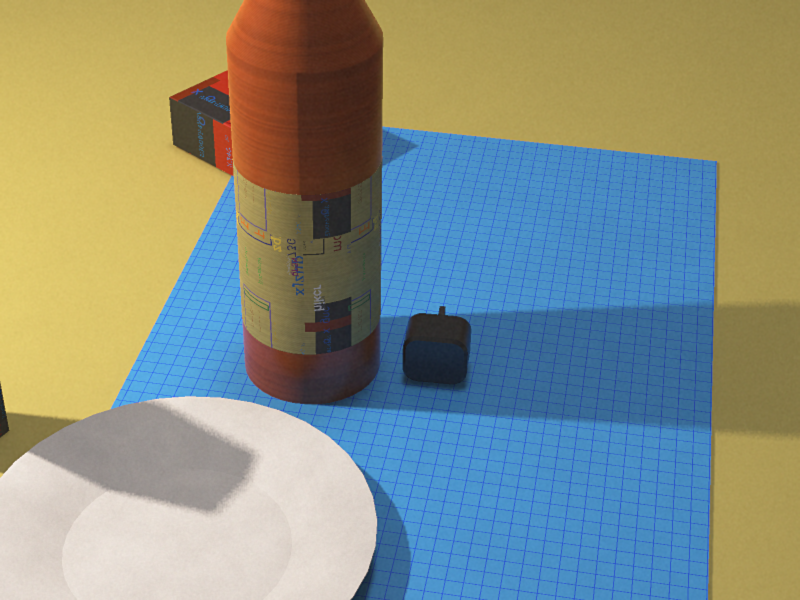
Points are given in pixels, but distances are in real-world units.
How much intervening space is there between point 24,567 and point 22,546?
0.62 inches

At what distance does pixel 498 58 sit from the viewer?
1.331 metres

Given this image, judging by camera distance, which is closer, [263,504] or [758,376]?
[263,504]

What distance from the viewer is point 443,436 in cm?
92.0

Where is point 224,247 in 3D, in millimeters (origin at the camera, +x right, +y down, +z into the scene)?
(-126, -38, 1082)

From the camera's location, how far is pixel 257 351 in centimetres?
93.6

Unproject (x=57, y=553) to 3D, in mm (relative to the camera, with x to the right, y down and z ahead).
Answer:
(-189, 140, 829)

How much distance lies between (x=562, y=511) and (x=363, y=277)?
0.182 metres

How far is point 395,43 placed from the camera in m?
1.352

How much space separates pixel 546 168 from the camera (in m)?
1.177

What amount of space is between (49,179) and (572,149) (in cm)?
41.1

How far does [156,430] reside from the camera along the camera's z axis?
0.900 metres

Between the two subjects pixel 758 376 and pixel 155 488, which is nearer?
pixel 155 488

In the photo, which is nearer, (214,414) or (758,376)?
(214,414)

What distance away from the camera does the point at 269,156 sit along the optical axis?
2.759 feet

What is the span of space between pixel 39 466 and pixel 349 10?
1.037 feet

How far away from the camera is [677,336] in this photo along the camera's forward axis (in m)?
1.005

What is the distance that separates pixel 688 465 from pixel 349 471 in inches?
8.10

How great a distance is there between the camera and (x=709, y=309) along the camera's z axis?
1.030 metres

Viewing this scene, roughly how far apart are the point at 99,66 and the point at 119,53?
29 millimetres

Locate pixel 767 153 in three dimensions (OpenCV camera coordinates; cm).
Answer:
(29.5, -11.8, 120.5)
